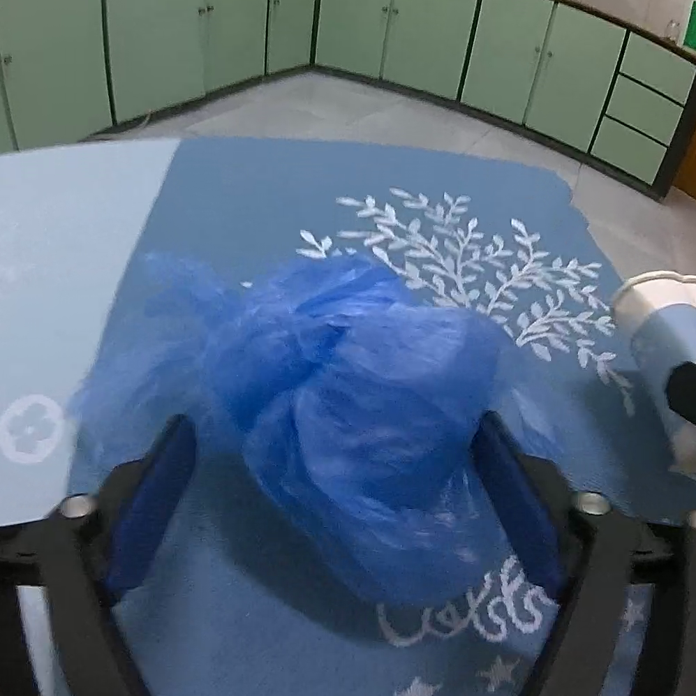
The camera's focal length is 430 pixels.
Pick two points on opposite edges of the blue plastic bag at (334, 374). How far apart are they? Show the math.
Physical span ~ 6.6 cm
Edges: (272, 501), (387, 268)
Span in pixels = sqrt((387 - 272)**2 + (501 - 268)**2) = 260 px
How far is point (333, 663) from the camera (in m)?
0.093
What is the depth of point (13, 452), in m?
0.125
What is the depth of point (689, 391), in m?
0.110
